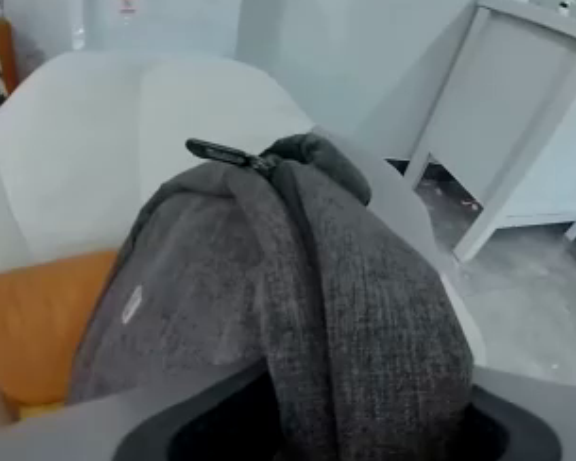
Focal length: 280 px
depth of the surface at (389, 89): 85.5 centimeters.
the surface at (499, 203) depth estimate: 69.1 centimeters.
true distance the surface at (467, 184) to the surface at (465, 201): 34.0 centimeters.
range to the surface at (467, 184): 81.8 centimeters.
the surface at (465, 201) camera range: 110.0 centimeters.
farther object (the surface at (505, 91) | the surface at (382, 131)): The surface at (382, 131).
